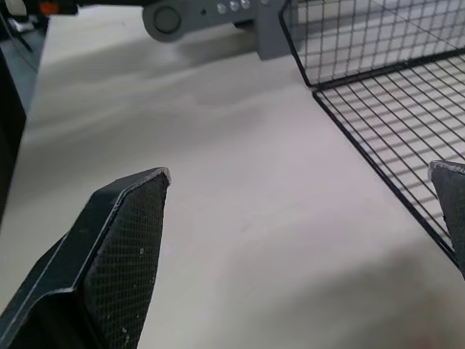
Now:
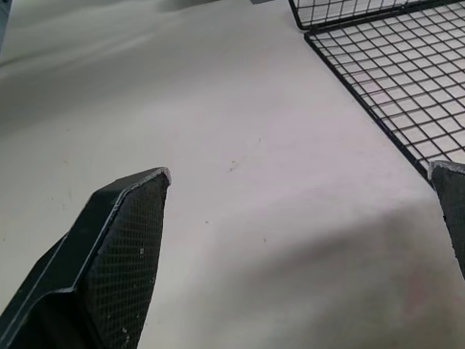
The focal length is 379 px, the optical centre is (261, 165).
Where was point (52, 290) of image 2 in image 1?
on the gripper
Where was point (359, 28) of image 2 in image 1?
[364, 84]
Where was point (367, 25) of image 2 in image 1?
[372, 81]
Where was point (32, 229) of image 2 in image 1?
hidden
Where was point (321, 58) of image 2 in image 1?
[329, 116]
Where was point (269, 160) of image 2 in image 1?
[281, 220]
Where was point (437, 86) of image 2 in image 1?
[441, 142]
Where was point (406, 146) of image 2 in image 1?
[413, 204]
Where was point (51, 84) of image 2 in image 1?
[74, 146]
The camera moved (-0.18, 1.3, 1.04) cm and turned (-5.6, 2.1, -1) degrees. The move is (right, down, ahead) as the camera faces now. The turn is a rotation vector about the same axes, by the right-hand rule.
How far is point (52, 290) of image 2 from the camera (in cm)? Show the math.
Match in image 1: it moves with the camera, so can't triangulate
Depth by eye ≈ 5.7 cm
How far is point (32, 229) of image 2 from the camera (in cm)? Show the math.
Match in image 1: hidden, so can't triangulate
Depth by eye ≈ 18.4 cm
